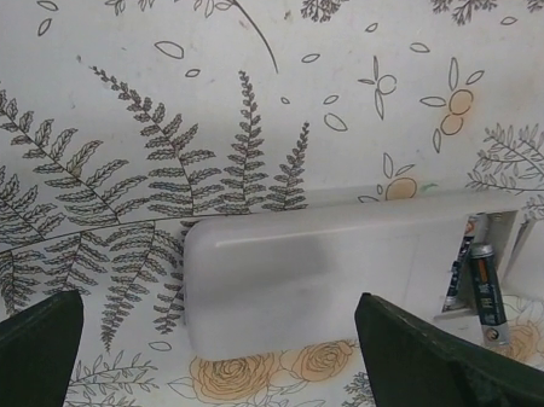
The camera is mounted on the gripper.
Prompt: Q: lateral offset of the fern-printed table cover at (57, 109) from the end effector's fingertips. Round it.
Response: From here, 5 cm to the left.

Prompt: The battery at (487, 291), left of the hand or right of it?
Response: Right, as far as I can tell.

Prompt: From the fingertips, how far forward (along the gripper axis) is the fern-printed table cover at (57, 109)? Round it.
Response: The fern-printed table cover at (57, 109) is 4 cm ahead.

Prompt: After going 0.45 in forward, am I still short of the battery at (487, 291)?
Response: Yes

